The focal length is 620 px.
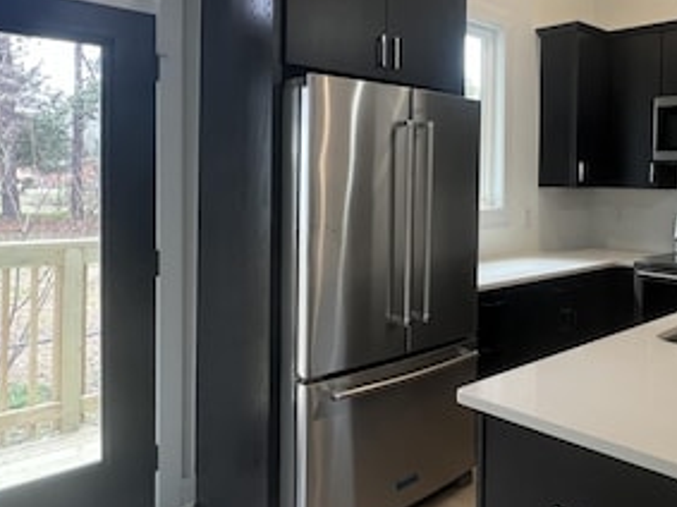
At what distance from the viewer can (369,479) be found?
2.54m

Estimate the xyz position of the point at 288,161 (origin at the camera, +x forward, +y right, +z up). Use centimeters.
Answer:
(234, -15, 34)

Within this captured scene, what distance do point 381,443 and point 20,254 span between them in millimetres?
1475

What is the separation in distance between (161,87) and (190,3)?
38cm

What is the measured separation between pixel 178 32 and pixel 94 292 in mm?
1083

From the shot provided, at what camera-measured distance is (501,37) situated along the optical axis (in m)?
3.85

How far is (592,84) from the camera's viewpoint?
12.6ft

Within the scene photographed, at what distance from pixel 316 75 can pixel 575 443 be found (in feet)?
5.13

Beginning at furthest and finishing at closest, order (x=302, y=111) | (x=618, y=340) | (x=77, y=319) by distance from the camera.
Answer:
(x=77, y=319)
(x=302, y=111)
(x=618, y=340)

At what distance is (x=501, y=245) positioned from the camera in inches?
157

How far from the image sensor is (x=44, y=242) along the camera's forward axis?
262 cm

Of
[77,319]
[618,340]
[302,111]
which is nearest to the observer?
[618,340]

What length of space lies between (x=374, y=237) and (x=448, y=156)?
0.51 m

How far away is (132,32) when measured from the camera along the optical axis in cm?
265

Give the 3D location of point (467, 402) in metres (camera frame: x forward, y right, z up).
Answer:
(1.41, 0.30, -0.33)

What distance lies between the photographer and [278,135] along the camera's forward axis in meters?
2.34

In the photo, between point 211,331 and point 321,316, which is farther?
point 211,331

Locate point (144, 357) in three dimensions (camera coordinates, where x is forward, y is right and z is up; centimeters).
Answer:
(283, -71, -39)

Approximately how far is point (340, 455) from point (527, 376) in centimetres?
116

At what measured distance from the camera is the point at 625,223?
13.8 ft

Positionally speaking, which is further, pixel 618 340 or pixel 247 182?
pixel 247 182

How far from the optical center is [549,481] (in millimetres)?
1294

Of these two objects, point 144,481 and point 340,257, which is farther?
point 144,481
